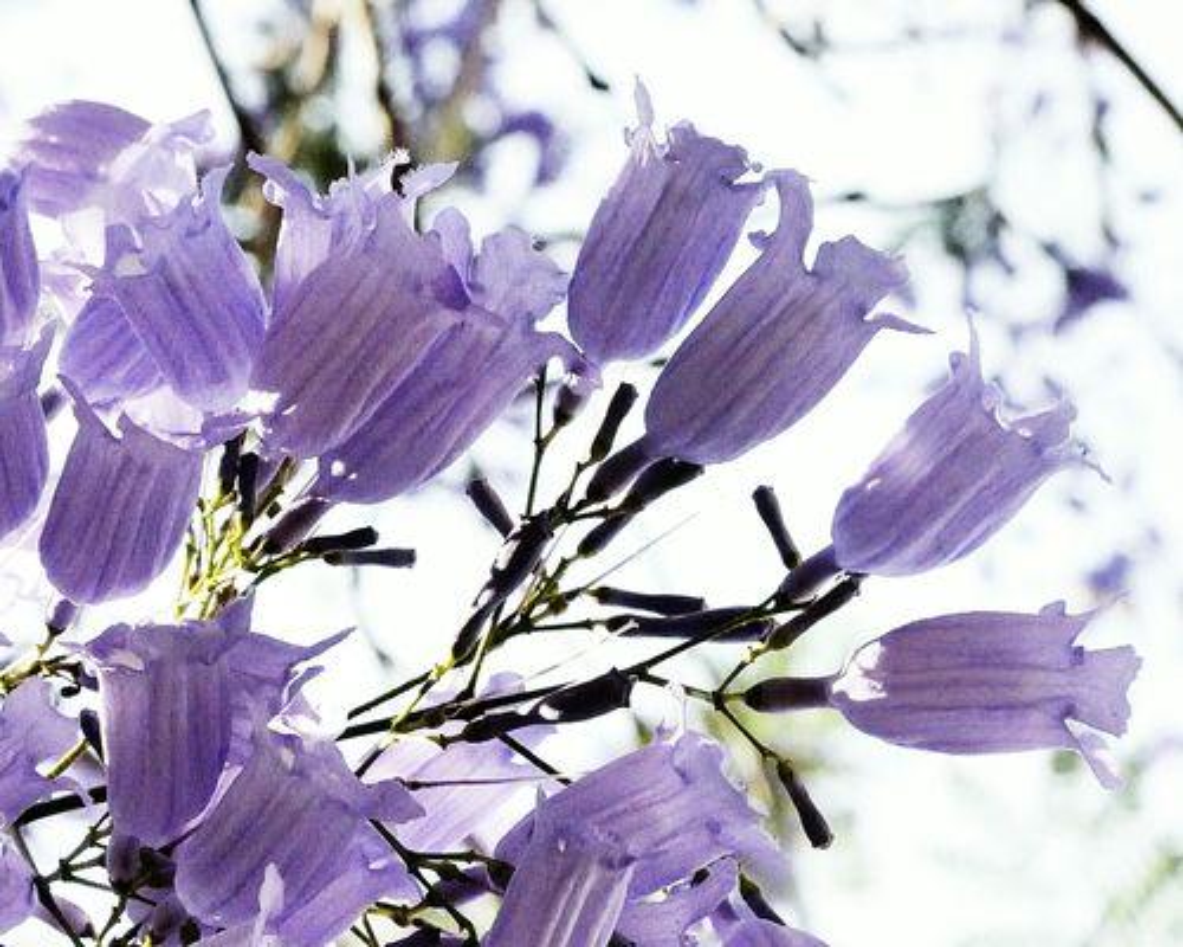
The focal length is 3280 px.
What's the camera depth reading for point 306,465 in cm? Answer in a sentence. The depth is 35.0 cm.
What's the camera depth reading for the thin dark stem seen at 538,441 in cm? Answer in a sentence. I'd say 38.9 cm.
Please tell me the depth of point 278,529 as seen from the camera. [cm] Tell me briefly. 34.5 cm or so.
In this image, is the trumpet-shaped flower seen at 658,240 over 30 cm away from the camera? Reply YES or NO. YES
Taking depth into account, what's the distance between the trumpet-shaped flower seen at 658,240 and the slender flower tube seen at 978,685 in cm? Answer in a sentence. They're about 6.0 cm apart.
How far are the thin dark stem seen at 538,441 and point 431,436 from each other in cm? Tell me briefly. 5.1 cm or so.
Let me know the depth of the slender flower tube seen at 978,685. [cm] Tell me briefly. Roughly 35.3 cm.
